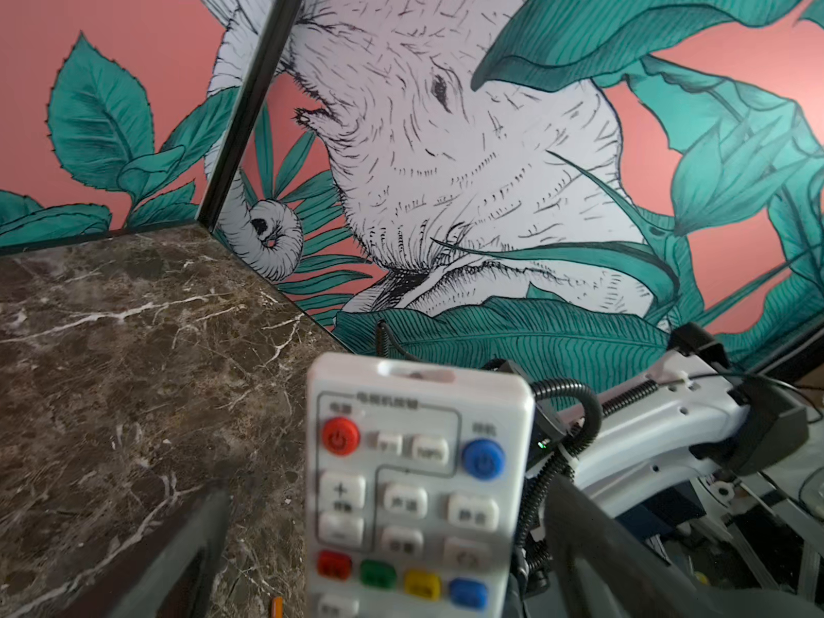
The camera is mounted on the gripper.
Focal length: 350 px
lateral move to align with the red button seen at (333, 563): Left 1.1cm.
